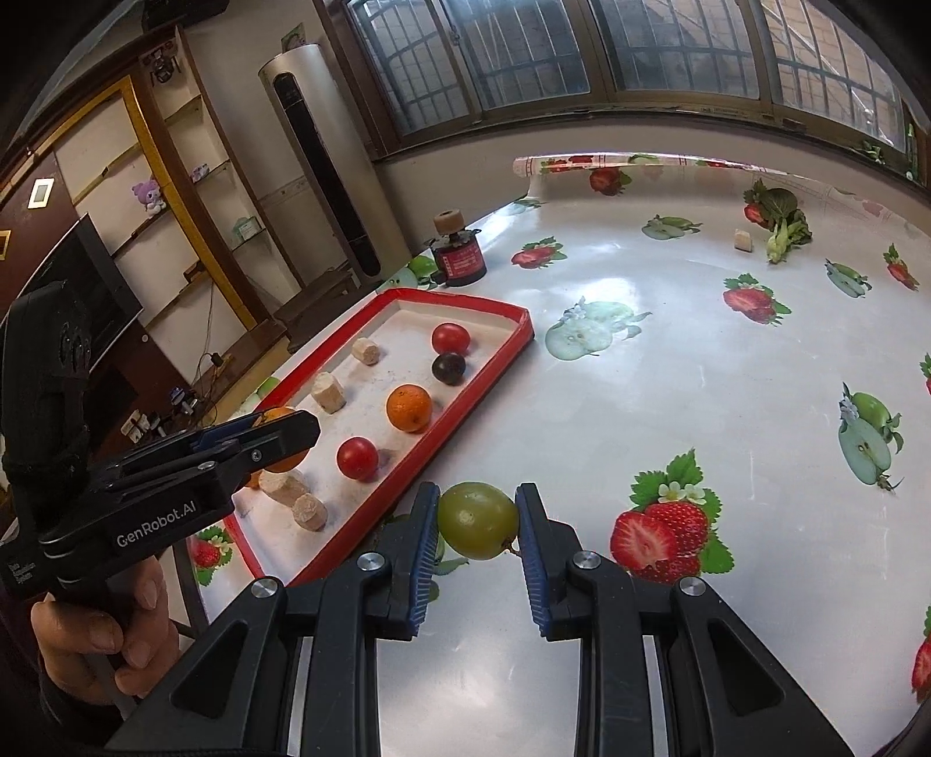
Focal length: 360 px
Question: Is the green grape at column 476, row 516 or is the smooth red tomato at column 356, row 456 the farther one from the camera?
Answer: The smooth red tomato

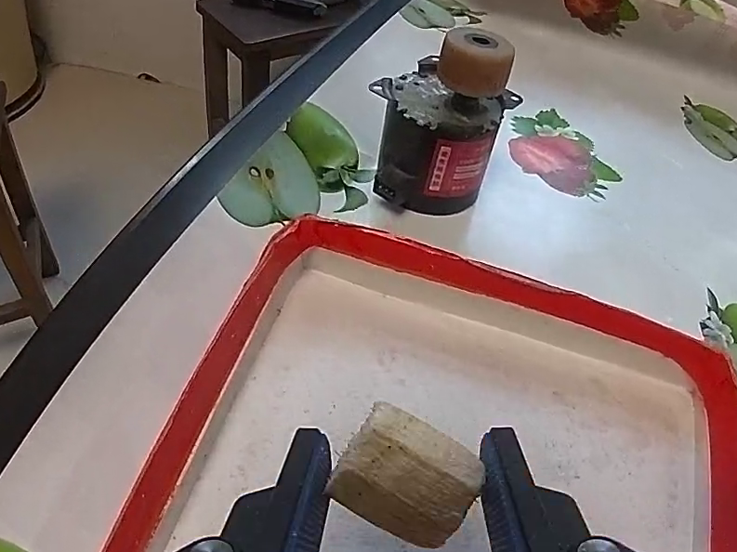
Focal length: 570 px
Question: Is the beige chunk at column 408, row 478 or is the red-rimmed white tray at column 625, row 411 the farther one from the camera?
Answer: The red-rimmed white tray

